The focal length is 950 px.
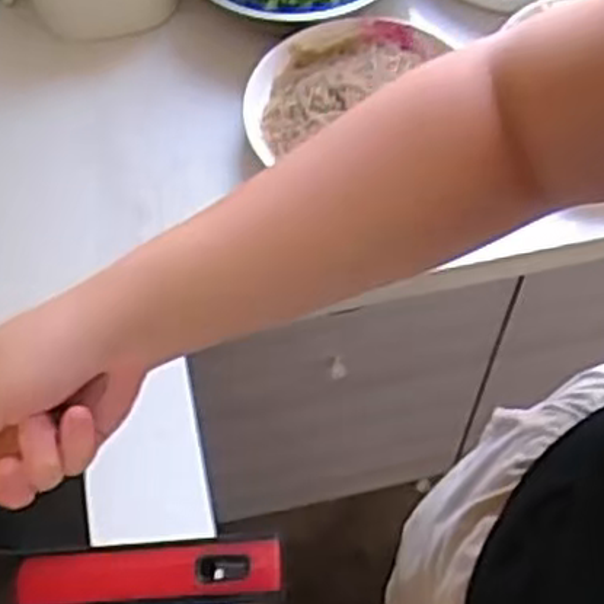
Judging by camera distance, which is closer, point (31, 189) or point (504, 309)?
point (31, 189)

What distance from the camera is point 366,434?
110.5cm

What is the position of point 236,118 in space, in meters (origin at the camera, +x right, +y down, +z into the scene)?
(-0.055, -0.155, 0.801)

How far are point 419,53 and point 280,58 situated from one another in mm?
119

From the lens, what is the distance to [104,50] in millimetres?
876

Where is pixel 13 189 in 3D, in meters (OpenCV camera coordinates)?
(-0.233, -0.091, 0.759)

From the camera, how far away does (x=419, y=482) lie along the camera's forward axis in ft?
4.303

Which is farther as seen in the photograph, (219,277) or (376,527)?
(376,527)

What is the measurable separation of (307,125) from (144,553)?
0.441 metres

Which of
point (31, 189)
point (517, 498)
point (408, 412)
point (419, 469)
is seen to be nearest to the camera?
point (517, 498)

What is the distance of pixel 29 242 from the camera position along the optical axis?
0.774 meters

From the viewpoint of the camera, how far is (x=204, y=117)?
78.9 cm

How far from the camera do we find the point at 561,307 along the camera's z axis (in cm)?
92.6

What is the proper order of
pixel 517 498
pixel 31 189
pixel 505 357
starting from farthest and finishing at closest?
1. pixel 505 357
2. pixel 31 189
3. pixel 517 498

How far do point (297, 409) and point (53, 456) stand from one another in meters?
0.592

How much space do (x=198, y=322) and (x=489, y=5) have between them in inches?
20.83

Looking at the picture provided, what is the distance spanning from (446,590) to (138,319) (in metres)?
0.217

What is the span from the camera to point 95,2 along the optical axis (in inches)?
32.90

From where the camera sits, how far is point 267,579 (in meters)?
0.425

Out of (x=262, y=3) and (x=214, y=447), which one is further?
(x=214, y=447)

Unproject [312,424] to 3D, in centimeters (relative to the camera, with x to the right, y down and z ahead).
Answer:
(1.1, 13.4, 105.0)

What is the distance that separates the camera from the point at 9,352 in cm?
41.7

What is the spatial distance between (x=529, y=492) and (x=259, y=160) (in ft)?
1.360
